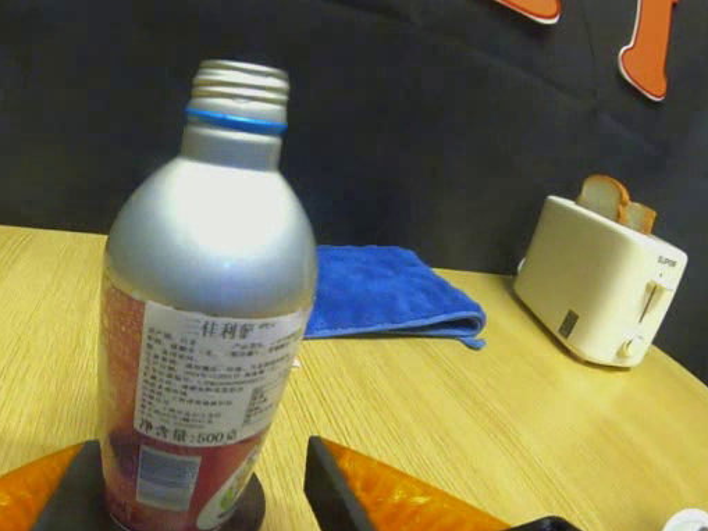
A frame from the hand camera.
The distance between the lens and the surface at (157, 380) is 3.8 inches.
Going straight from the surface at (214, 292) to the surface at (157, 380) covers 1.2 inches.
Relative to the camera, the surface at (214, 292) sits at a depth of 3.6 inches.
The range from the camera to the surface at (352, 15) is 14.1 inches.
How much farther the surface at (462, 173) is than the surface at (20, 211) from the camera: 6.9 inches.
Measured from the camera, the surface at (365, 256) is 18.6 inches away.
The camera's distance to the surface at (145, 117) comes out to 13.3 inches.
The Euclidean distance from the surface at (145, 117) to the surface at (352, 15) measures 8.8 inches.
